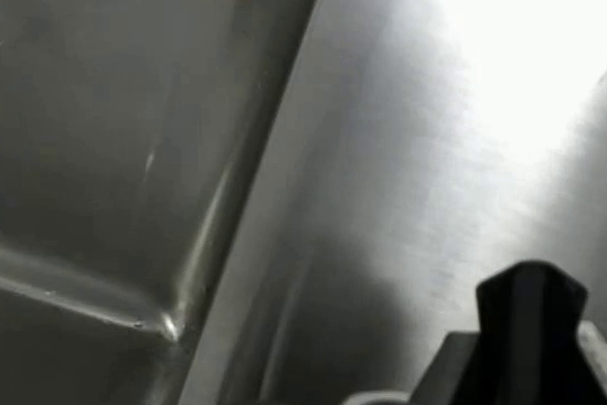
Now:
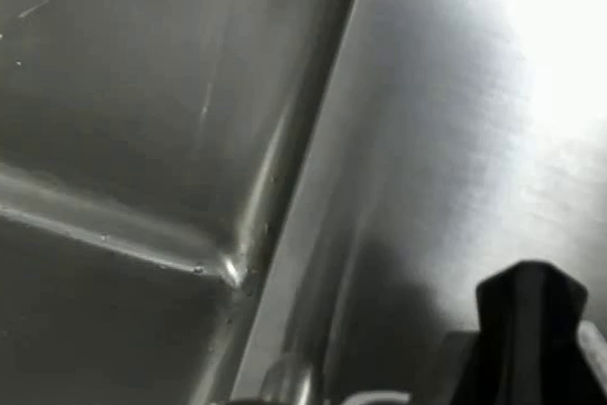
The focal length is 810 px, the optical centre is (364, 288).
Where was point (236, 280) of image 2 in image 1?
[174, 335]
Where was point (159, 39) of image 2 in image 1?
[105, 113]
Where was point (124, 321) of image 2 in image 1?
[64, 373]
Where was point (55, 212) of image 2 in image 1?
[2, 268]
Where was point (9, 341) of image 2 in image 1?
out of view
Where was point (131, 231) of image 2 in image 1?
[75, 286]
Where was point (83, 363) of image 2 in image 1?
out of view
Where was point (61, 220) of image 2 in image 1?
[7, 275]
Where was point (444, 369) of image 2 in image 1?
on the gripper
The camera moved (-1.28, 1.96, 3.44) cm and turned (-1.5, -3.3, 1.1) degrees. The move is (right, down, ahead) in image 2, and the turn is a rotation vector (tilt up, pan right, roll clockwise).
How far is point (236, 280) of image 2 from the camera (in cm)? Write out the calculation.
In image 1: (174, 335)
Lens distortion: small
With the camera's turn undone = (174, 335) rotated by (1.5, 3.3, -1.1) degrees = (224, 316)
Parallax in y = 316 - 280 = 36 px
Pixels from centre = 316 - 288 = 28 px
Depth = (focal length * move down - pixels from centre * move ahead) / parallax = (810 * 1.96 - 28 * 3.44) / 36 = (1587.6 - 96.32) / 36 = 1491.28 / 36 = 41.4 cm
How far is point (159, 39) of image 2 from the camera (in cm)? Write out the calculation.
In image 1: (105, 113)
Lens distortion: small
With the camera's turn undone = (105, 113) rotated by (1.5, 3.3, -1.1) degrees = (151, 98)
Parallax in y = 98 - 39 = 59 px
Pixels from centre = 98 - 288 = -190 px
Depth = (focal length * move down - pixels from centre * move ahead) / parallax = (810 * 1.96 - (-190) * 3.44) / 59 = (1587.6 - (-653.6)) / 59 = 2241.2 / 59 = 38.0 cm
